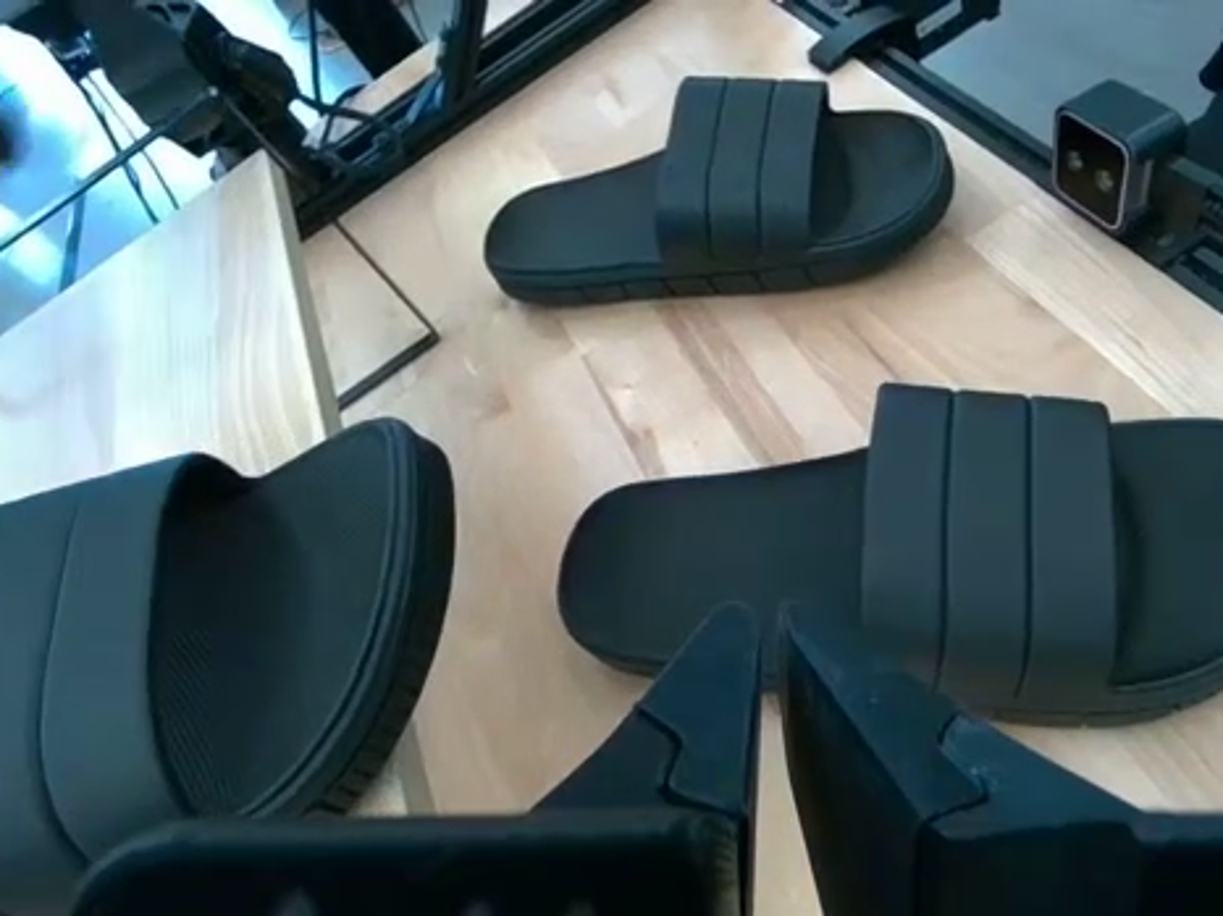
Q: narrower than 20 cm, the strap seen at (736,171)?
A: Yes
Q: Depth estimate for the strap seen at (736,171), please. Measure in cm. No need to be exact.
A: 40 cm
